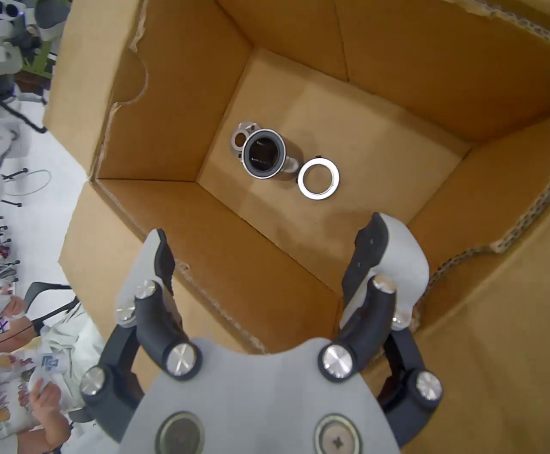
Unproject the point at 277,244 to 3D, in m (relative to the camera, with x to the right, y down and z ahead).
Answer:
(0.016, 0.038, 0.297)

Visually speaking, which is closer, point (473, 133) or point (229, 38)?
point (473, 133)

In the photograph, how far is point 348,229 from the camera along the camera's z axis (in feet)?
0.820

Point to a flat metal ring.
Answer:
(319, 178)

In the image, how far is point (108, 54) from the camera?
17.9cm

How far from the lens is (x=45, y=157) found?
1913 mm

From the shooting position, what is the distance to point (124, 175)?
242 millimetres

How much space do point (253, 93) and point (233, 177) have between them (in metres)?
0.122

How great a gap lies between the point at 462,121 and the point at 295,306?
231 millimetres

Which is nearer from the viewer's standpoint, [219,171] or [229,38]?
[229,38]

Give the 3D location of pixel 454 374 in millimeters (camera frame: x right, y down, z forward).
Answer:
(89, 73, 84)

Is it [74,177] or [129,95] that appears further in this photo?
[74,177]

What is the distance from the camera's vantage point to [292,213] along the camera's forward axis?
280mm

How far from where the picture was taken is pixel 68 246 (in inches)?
9.07

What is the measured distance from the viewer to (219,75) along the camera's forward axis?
10.22 inches

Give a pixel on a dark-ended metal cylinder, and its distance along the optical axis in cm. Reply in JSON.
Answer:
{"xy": [262, 153], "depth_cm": 22.8}

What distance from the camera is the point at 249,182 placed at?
1.000 ft

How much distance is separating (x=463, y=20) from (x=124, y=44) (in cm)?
24.7

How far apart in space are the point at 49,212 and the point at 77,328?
6.972 feet
